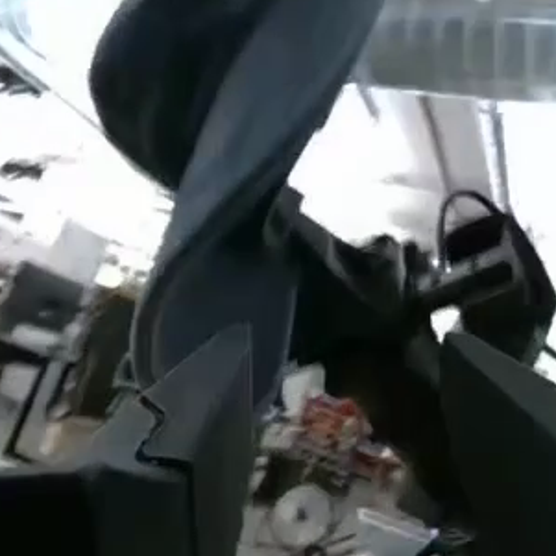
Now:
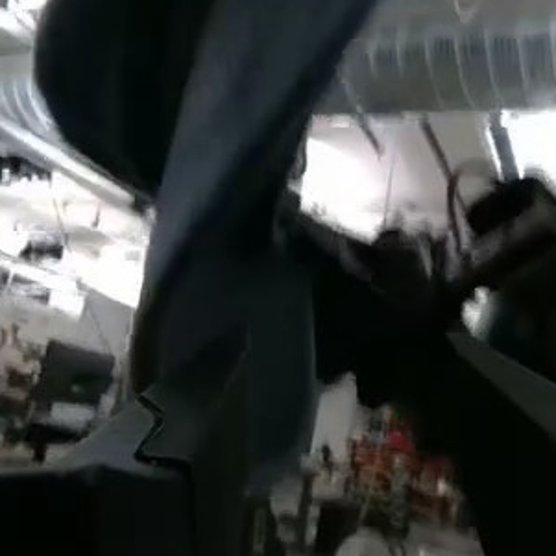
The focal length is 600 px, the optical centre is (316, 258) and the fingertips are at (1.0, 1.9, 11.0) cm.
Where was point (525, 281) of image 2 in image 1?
[481, 306]
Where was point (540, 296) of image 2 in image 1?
[494, 322]
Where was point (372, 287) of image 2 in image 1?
[351, 287]
